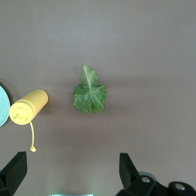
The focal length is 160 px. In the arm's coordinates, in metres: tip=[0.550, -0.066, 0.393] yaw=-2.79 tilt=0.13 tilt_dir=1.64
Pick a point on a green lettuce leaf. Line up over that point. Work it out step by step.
Green lettuce leaf: at (89, 92)
Going straight down, the gripper lands at: (84, 89)
Gap right in the picture ~ 0.017 m
Gap up in the picture ~ -0.011 m
Picture right, in the arm's axes = (cos(yaw), sin(yaw)) = (cos(-2.79), sin(-2.79)) = (-0.939, -0.344)
Picture up, in the arm's axes = (-sin(yaw), cos(yaw)) = (0.344, -0.939)
Move = gap right * picture right + gap up * picture up = 0.017 * (-0.939, -0.344) + (-0.011) * (0.344, -0.939) = (-0.020, 0.004) m
Goal = tip + move = (0.550, -0.066) + (-0.020, 0.004) = (0.530, -0.062) m
Distance to move = sqrt((-0.020)**2 + 0.004**2) = 0.02040 m
Lined up to begin with (within 0.02 m)? 0.02040 >= 0.02, so no
